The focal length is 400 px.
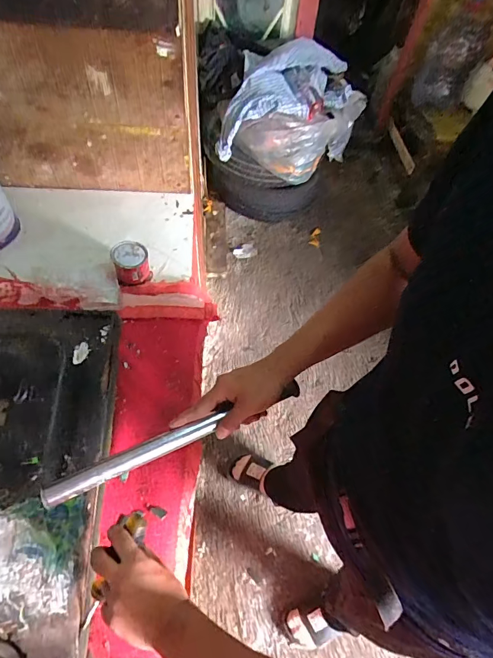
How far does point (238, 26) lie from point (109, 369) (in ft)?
5.724

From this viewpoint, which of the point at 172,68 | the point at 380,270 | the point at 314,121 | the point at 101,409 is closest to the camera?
the point at 380,270

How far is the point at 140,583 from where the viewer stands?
0.443 meters

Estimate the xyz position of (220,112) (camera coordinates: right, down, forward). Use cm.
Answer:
(-11.0, -91.9, 170.1)

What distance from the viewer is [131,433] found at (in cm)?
65.8

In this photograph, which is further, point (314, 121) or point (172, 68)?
point (314, 121)

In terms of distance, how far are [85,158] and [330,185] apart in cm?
134.8

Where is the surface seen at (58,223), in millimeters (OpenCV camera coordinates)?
(-425, -240, 907)

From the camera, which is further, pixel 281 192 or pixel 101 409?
pixel 281 192

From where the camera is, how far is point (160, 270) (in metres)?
0.882

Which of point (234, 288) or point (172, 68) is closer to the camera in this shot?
point (172, 68)

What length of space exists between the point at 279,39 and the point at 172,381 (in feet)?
6.315

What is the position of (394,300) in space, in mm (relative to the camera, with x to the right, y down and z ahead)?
(189, -36, 511)

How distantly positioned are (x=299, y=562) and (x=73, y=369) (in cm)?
92.3

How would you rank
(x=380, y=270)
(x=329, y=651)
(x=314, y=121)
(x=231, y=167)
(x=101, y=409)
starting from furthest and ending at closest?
(x=231, y=167), (x=314, y=121), (x=329, y=651), (x=101, y=409), (x=380, y=270)

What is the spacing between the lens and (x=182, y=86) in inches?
31.80

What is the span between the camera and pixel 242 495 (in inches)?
50.29

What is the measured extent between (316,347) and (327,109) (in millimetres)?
1396

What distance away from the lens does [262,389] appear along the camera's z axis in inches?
19.80

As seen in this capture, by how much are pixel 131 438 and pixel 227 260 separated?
1212 mm

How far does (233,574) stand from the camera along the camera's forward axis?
3.821 ft

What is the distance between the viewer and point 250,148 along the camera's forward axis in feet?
5.268

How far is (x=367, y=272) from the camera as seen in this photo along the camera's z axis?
0.506 metres
